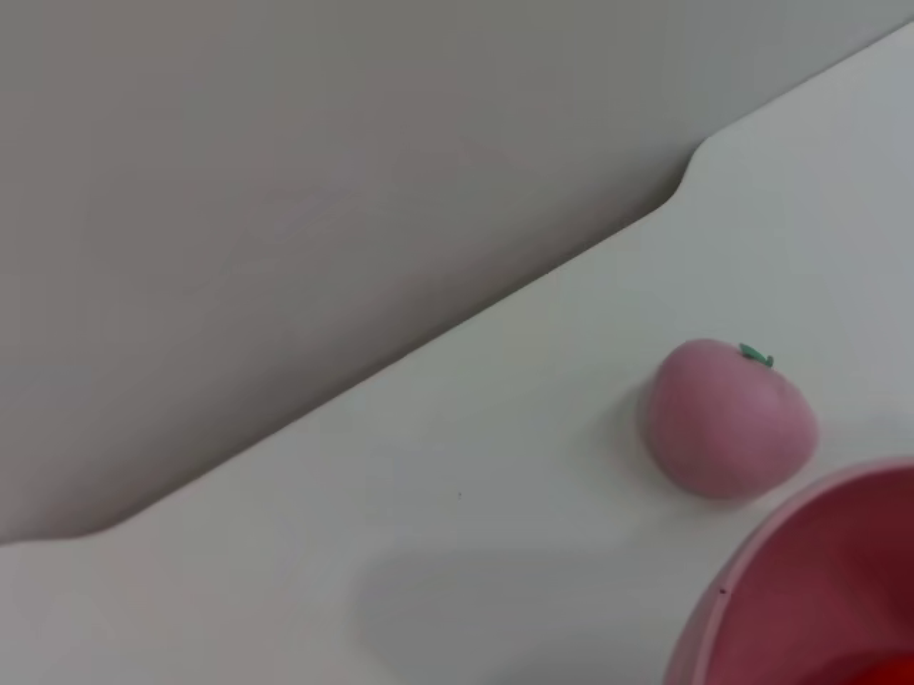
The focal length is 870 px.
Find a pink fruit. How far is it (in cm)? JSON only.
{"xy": [731, 428], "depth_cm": 32.2}
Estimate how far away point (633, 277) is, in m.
0.43
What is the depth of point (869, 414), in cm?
35.9
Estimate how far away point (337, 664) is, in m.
0.32
